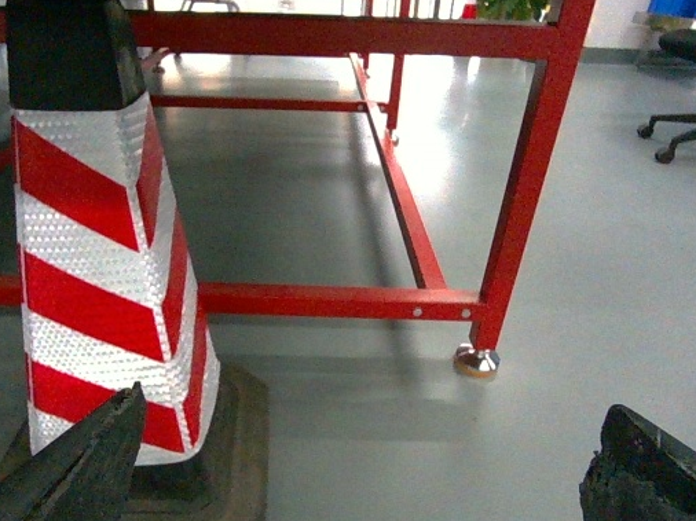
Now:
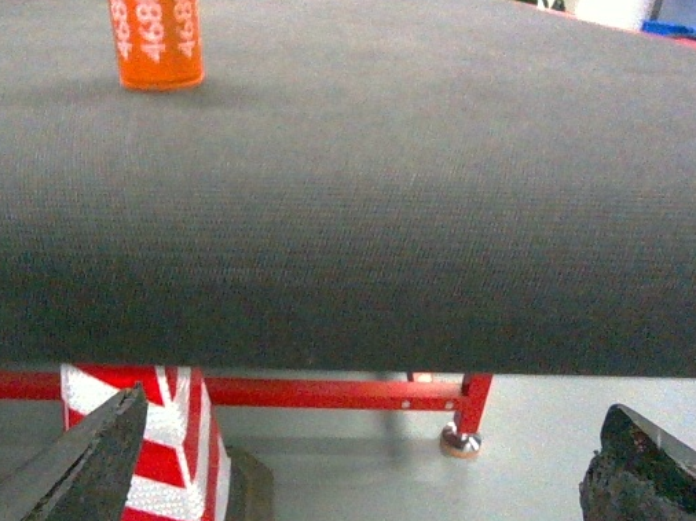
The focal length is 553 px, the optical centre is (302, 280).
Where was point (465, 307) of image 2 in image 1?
out of view
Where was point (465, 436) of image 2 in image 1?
[482, 354]
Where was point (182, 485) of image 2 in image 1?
[160, 358]
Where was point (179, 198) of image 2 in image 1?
out of view
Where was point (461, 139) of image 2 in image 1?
out of view
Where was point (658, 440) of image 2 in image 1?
on the gripper
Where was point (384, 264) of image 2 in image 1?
out of view
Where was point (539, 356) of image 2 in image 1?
out of view
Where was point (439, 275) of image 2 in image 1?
out of view
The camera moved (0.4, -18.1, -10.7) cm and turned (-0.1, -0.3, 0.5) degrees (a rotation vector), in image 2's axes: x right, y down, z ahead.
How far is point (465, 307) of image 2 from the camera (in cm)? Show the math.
Same point in image 1: out of view, so can't triangulate
Estimated depth: about 19.9 cm
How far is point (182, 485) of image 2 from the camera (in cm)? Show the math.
Same point in image 1: (160, 358)
Lens distortion: small
With the camera's turn undone = (160, 358) rotated by (0.1, 0.3, -0.5) degrees = (164, 358)
Shift in y = 358 - 485 = -127 px
Pixels from centre = 358 - 280 = 78 px
Depth = (focal length * move down - pixels from centre * move ahead) / shift = (553 * (-18.1) - 78 * (-10.7)) / (-127) = (-10009.3 - (-834.6)) / (-127) = -9174.7 / (-127) = 72.2 cm
